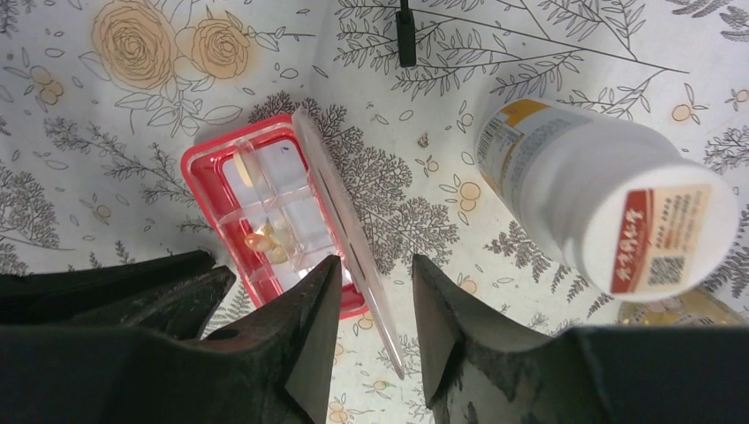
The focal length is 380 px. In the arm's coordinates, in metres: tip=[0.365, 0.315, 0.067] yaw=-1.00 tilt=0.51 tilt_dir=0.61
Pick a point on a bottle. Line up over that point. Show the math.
Bottle: pixel (625, 211)
Where the gripper would land: (379, 208)
Offset right in the picture ≈ 0.063 m
Offset up in the picture ≈ 0.038 m
Picture right, in the arm's axes = (cos(yaw), sin(yaw)) = (cos(-1.00), sin(-1.00)) = (0.540, -0.841)
Picture up, in the arm's axes = (-sin(yaw), cos(yaw)) = (0.841, 0.540)
Move = offset right × picture right + offset up × picture up = 0.063 × (0.540, -0.841) + 0.038 × (0.841, 0.540) = (0.066, -0.032) m
New position = tip + move = (0.365, 0.315) + (0.066, -0.032) = (0.431, 0.283) m
Distance to move = √(0.066² + (-0.032)²) = 0.073 m
Lined up before moving (within 0.02 m)? 0.073 ≥ 0.02, so no
